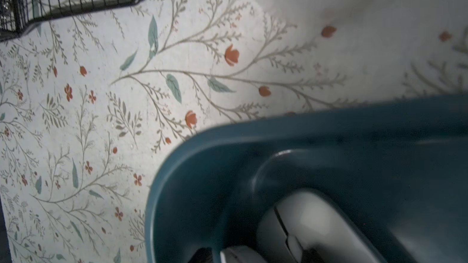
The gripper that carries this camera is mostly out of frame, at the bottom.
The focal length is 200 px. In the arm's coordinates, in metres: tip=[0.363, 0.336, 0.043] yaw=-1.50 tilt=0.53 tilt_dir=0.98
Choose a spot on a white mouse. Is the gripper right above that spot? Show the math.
White mouse: pixel (328, 229)
Going straight down, the gripper lands at: (284, 222)
Gap right in the image: about 0.028 m
Gap up in the image: about 0.015 m, ignoring height (the point only appears below the landing spot because of the viewpoint)
Image right, in the arm's axes = (cos(yaw), sin(yaw)) = (cos(-1.50), sin(-1.50)) = (0.071, -0.997)
Image up, in the arm's axes = (-sin(yaw), cos(yaw)) = (0.997, 0.071)
Move = gap right * image right + gap up * image up = 0.028 * (0.071, -0.997) + 0.015 * (0.997, 0.071) = (0.017, -0.027) m
Target = tip + move = (0.363, 0.336) + (0.017, -0.027) = (0.380, 0.309) m
Length of the move = sqrt(0.017^2 + (-0.027)^2) = 0.032 m
Lined up (within 0.02 m)? 0.032 >= 0.02, so no
